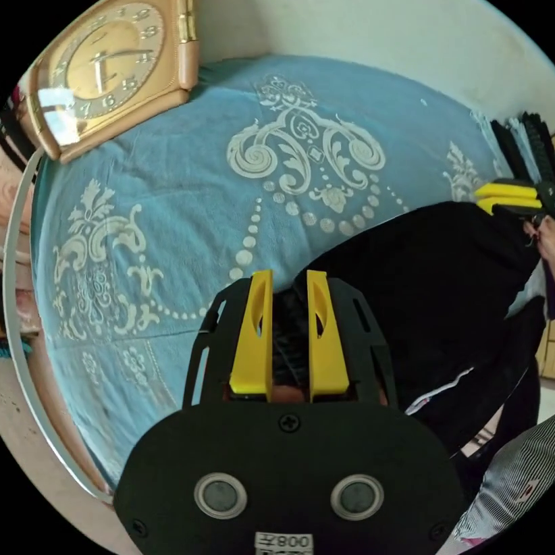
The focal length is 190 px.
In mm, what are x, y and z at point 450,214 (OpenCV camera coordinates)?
(331, -124, 259)

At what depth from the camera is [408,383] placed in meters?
0.235

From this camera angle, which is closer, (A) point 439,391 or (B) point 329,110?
(A) point 439,391

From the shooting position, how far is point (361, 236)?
25.7 centimetres

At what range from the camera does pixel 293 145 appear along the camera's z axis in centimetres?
26.7

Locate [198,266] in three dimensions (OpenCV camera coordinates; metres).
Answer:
(-0.108, -0.015, 0.246)

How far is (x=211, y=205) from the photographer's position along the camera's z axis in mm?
254

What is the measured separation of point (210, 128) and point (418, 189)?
395 mm

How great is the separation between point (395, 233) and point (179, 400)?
419 mm

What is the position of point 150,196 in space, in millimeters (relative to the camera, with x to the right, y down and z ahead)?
(-206, -129, 251)

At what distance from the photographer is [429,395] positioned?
22.0 centimetres

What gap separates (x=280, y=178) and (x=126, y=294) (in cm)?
29.3

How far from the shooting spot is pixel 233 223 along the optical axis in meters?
0.253

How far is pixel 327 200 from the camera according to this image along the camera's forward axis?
0.262m

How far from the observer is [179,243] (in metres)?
0.248

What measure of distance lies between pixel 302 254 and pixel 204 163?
0.700ft

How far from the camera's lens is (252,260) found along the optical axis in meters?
0.249

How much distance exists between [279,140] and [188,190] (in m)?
0.167

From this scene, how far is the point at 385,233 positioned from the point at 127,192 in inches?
17.09
